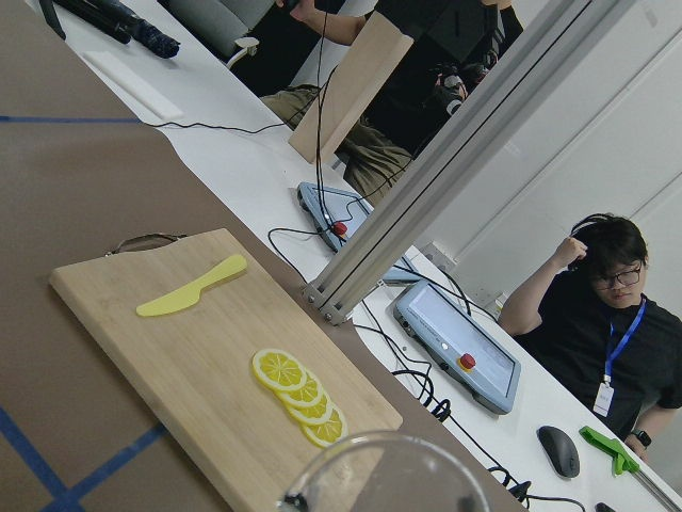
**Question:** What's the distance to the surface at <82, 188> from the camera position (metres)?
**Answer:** It's about 0.56 metres away.

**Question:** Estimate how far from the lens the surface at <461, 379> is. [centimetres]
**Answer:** The camera is 94 centimetres from the surface at <461, 379>.

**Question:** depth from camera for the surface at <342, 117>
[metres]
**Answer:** That's 1.26 metres.

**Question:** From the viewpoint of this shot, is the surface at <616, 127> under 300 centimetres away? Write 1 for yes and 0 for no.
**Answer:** 1

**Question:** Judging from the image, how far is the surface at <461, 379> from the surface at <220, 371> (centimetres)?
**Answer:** Looks like 60 centimetres.

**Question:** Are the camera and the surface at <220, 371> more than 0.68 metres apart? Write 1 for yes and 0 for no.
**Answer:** 0

